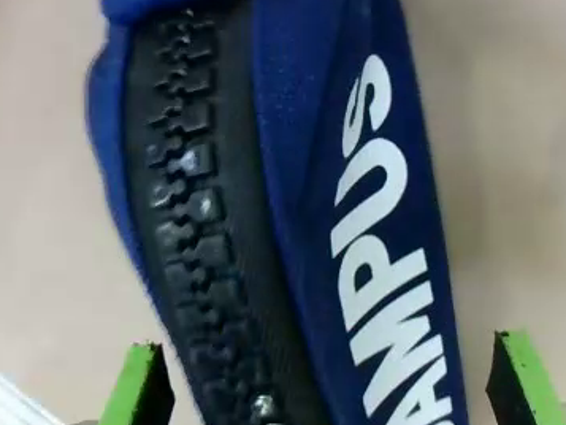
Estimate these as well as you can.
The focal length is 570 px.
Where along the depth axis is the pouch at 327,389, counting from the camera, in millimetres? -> Approx. 121 millimetres
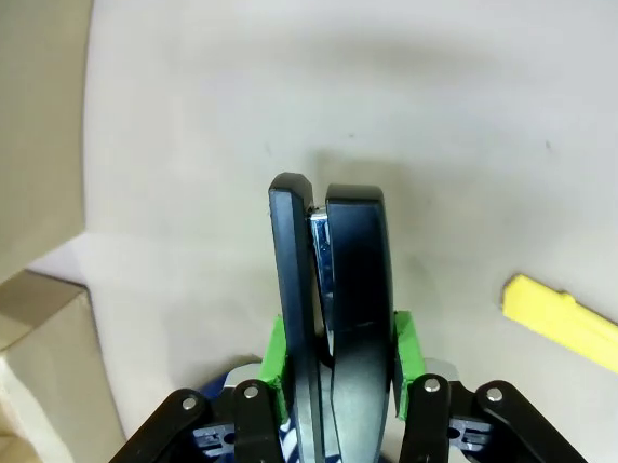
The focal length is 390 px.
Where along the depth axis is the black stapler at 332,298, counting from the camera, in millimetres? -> Approx. 124 millimetres
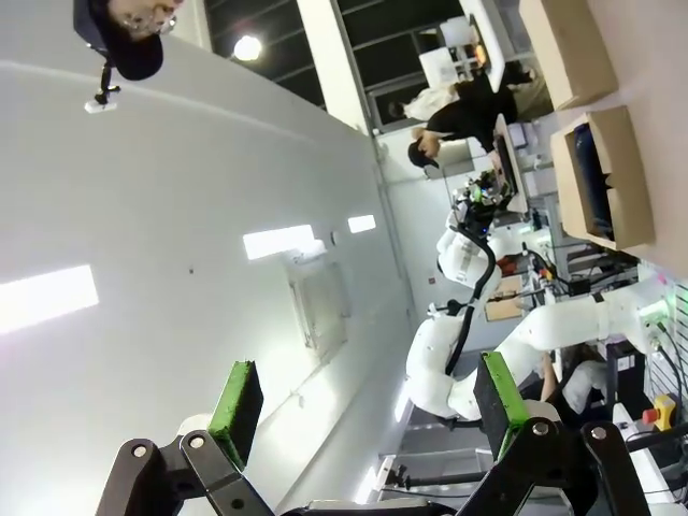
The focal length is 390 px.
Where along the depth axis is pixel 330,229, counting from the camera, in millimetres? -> Approx. 3665 millimetres
